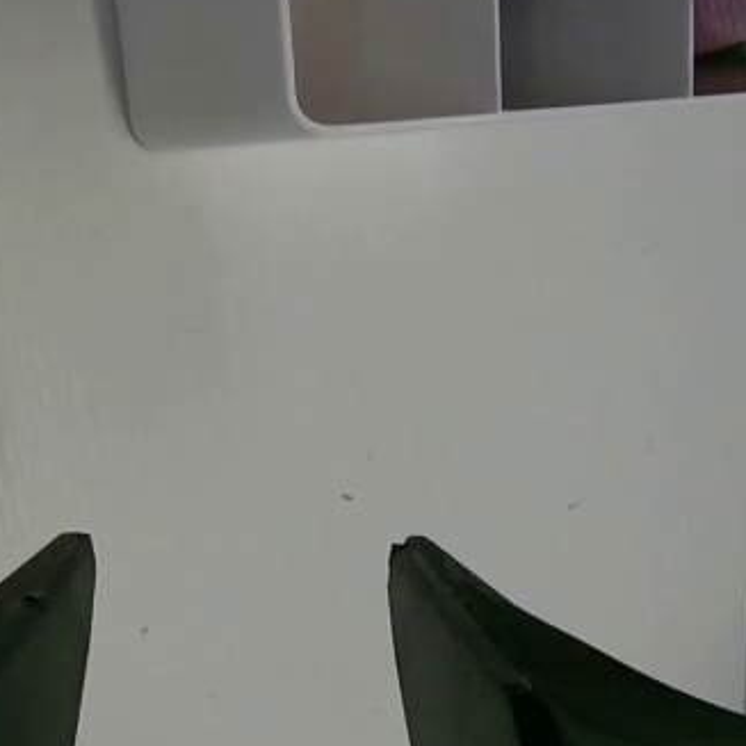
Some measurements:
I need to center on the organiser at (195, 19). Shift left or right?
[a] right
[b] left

b

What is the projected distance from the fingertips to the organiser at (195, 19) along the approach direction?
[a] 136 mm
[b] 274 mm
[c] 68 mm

a

